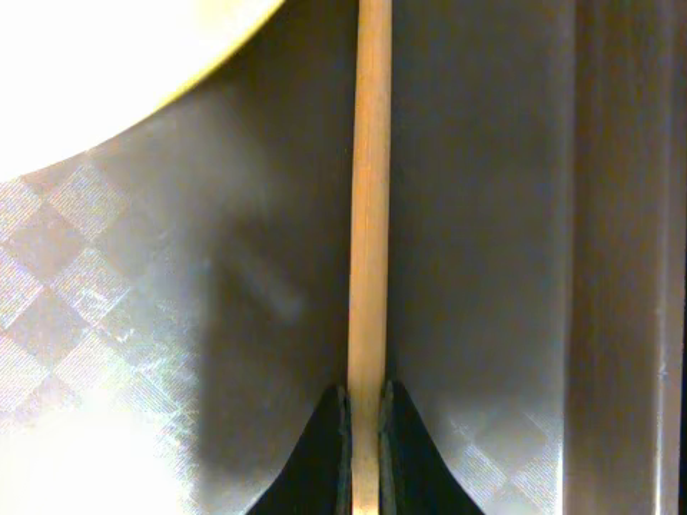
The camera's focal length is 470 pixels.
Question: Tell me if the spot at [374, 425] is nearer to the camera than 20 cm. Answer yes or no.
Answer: Yes.

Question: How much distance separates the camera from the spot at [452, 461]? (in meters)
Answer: 0.101 m.

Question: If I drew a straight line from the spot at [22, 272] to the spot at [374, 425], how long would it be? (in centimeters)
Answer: 7.9 cm.

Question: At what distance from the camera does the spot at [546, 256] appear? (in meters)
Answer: 0.098 m.

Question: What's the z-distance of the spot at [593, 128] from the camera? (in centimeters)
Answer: 9.5 cm.

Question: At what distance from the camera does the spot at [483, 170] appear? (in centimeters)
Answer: 9.7 cm.

